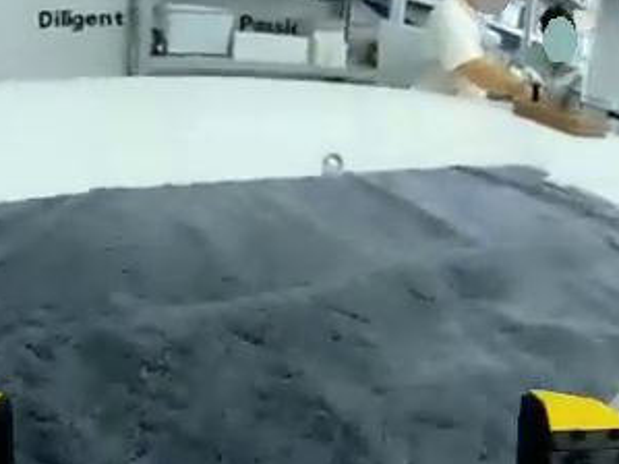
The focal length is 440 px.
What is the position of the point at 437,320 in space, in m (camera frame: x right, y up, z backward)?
(0.070, -0.048, -0.229)

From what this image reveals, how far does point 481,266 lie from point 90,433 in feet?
0.846

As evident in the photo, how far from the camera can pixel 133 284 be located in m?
0.213

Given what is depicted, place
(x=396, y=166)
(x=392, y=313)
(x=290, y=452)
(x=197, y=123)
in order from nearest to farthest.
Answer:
(x=290, y=452)
(x=392, y=313)
(x=396, y=166)
(x=197, y=123)

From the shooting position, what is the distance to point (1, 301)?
6.79 inches

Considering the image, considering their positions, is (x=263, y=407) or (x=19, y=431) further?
(x=263, y=407)

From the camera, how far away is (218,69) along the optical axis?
2.352 m

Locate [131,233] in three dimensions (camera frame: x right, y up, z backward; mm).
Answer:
(-111, -1, -259)

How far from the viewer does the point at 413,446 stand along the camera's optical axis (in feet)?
0.491

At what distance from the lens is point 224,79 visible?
1.024 meters

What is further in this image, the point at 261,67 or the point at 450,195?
the point at 261,67

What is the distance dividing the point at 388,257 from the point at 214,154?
0.245 metres

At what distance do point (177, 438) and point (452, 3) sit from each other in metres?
1.826

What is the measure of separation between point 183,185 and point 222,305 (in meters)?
0.167

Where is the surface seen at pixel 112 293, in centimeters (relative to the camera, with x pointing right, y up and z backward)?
(-9.7, -3.1, -20.2)

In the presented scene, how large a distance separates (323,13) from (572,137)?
2.331 m

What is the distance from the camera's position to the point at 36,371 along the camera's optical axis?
145mm

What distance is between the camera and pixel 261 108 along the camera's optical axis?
71.4 cm

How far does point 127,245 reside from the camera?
0.247 meters

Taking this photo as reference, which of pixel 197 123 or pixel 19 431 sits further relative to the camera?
pixel 197 123

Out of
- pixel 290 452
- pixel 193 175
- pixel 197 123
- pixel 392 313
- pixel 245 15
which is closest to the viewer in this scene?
pixel 290 452

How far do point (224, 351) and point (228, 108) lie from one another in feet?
1.861

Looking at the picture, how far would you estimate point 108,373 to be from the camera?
0.514ft
